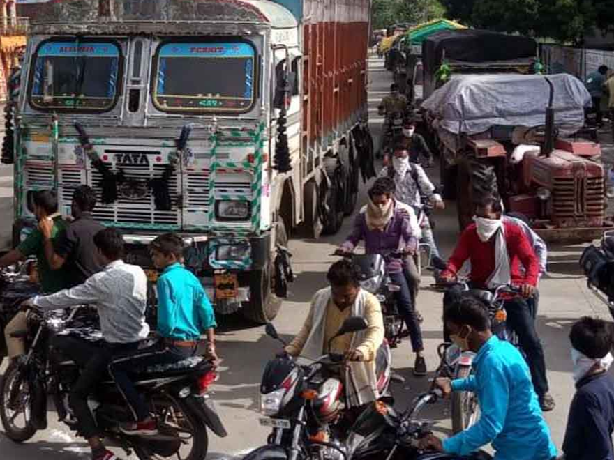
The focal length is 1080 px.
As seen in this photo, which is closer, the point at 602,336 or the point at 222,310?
the point at 602,336

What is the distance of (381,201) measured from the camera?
28.0 ft

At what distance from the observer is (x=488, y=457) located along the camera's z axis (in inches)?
199

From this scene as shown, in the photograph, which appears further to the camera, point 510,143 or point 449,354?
point 510,143

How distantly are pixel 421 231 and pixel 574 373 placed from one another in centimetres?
427

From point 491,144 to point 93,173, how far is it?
6.35 meters

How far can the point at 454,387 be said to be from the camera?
4.97m

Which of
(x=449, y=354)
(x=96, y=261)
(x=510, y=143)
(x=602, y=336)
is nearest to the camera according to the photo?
(x=602, y=336)

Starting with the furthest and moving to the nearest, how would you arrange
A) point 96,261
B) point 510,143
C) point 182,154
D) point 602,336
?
point 510,143 > point 182,154 > point 96,261 > point 602,336

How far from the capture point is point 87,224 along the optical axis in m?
8.12

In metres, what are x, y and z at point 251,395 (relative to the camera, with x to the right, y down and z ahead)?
(-0.44, 1.32, 8.58)

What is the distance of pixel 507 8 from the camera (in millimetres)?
33444

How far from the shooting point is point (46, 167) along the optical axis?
10.0 meters

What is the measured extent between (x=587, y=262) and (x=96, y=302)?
544 cm

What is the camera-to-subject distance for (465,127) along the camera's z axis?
593 inches

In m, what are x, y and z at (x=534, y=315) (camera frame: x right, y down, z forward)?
(1.63, 0.62, 7.94)

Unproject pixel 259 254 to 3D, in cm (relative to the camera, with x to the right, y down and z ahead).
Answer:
(-43, 22, 983)

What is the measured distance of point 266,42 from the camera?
9939 millimetres

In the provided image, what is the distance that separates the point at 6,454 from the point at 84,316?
1.09 m

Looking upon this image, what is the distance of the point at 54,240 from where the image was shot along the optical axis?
7.99 meters

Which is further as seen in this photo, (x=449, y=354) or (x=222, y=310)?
(x=222, y=310)

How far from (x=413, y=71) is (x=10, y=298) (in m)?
23.4

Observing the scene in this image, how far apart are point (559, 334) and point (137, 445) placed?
493 cm
